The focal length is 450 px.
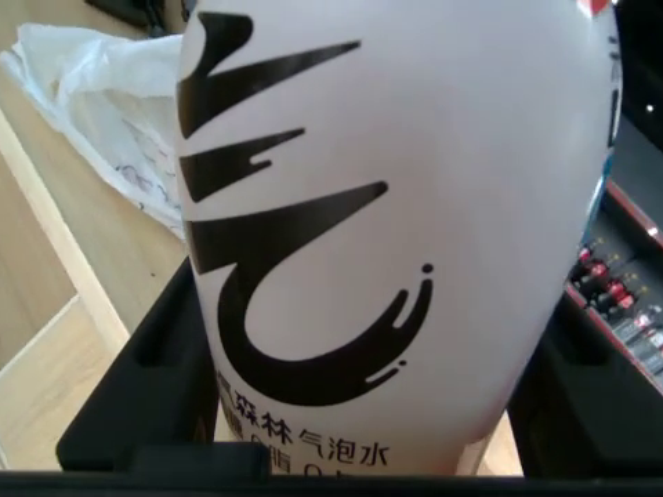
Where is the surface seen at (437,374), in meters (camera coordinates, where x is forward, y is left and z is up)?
(0.071, -0.016, -0.020)

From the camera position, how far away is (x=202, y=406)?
0.270 feet

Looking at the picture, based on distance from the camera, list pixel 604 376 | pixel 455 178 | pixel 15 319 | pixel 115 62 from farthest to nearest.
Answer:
pixel 15 319
pixel 115 62
pixel 604 376
pixel 455 178

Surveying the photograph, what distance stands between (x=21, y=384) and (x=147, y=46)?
36.1 cm

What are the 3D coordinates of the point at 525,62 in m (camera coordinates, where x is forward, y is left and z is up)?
(0.055, -0.023, 0.022)

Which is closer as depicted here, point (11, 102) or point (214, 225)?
point (214, 225)

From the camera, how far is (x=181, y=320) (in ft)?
0.305

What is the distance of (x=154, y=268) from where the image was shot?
370 mm

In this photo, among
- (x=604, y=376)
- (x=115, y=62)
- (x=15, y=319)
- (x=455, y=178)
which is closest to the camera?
(x=455, y=178)

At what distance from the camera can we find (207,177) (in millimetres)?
64

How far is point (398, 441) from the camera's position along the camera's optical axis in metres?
0.077

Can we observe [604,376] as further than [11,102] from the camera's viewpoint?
No

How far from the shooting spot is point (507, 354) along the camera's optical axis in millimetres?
73

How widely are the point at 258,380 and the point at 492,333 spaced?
0.038m

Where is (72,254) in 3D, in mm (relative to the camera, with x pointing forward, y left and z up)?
(310, 180, -4)

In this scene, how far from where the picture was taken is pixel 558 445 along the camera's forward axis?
0.252 ft

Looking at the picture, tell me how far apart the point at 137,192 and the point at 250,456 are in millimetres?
366

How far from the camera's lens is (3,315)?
0.997 m

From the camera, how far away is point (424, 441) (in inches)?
3.05

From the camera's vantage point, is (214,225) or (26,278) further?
(26,278)

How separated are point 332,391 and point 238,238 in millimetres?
28

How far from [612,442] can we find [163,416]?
2.66 inches
